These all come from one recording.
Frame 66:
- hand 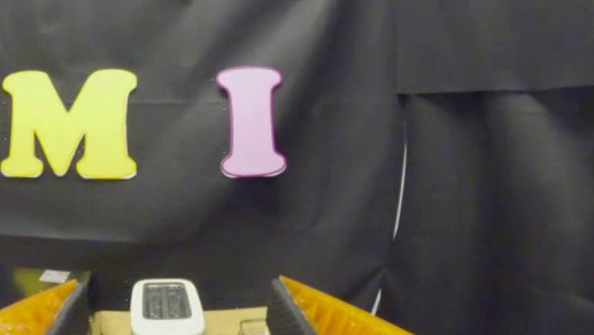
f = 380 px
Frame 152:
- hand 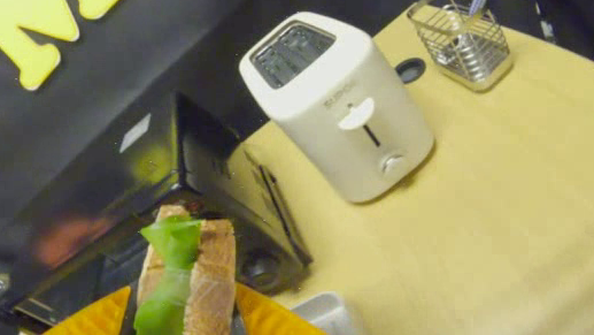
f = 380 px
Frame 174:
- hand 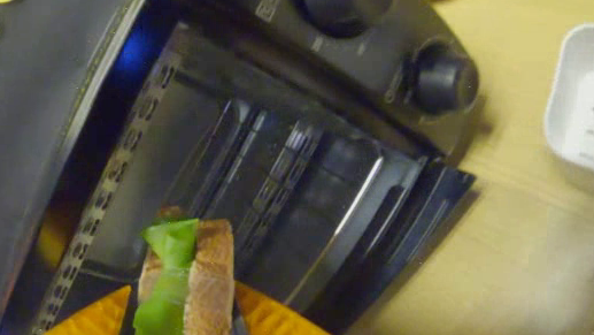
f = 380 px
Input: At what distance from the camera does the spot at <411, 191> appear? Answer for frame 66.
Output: About 98.7 centimetres.
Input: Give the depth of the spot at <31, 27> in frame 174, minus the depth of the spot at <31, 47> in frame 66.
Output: -30.2 centimetres.
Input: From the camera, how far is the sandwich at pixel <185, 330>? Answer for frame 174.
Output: About 10.7 centimetres.
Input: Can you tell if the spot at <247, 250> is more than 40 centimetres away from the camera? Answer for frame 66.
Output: Yes.
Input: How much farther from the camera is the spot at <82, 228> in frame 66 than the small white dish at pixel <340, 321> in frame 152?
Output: 44.4 centimetres.
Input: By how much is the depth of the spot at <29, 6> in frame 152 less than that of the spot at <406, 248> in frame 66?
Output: 50.7 centimetres.
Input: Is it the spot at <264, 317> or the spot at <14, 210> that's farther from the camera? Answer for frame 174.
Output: The spot at <14, 210>.
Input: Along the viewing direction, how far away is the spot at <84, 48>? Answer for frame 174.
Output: About 42.0 centimetres.
